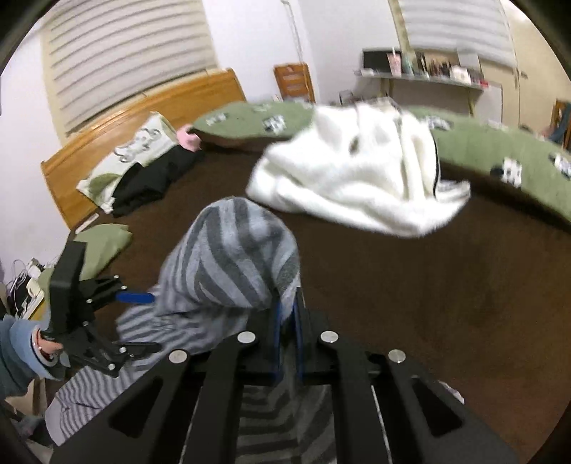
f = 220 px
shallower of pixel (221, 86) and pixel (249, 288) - pixel (249, 288)
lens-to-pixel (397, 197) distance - 14 inches
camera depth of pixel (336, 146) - 16 inches
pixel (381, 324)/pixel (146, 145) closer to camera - pixel (381, 324)
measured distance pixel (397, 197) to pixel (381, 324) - 9 inches
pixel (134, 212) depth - 27 inches
